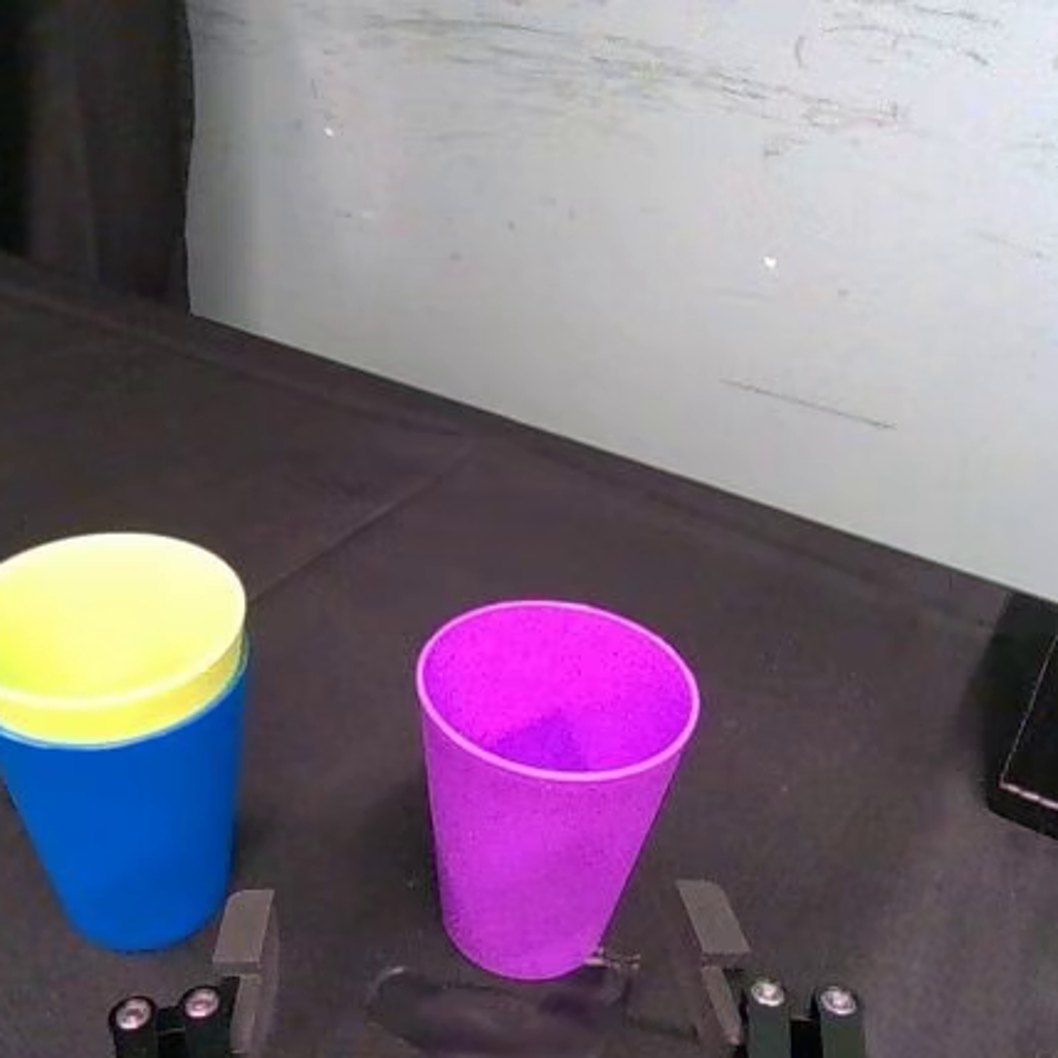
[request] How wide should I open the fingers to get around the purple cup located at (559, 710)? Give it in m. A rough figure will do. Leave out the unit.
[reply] 0.05
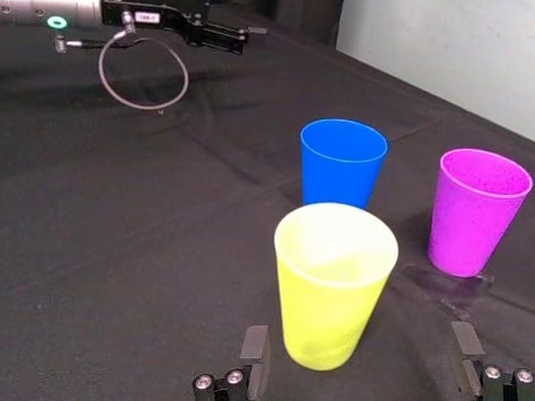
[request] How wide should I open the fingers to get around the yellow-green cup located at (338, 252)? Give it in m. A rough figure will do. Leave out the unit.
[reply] 0.06
